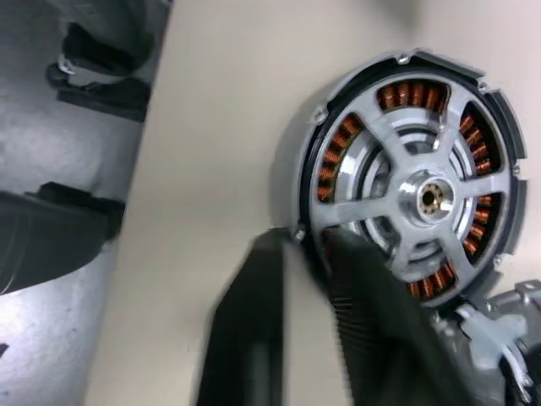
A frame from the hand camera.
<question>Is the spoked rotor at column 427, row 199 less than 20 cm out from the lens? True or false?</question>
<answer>true</answer>
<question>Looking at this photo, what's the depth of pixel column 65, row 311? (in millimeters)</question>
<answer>673 mm</answer>
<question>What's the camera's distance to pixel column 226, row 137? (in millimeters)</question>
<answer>120 mm</answer>
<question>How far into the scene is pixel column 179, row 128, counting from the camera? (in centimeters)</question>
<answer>12 cm</answer>
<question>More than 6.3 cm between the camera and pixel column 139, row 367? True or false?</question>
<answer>true</answer>
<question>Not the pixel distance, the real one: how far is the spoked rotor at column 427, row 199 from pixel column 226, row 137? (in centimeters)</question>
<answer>7 cm</answer>
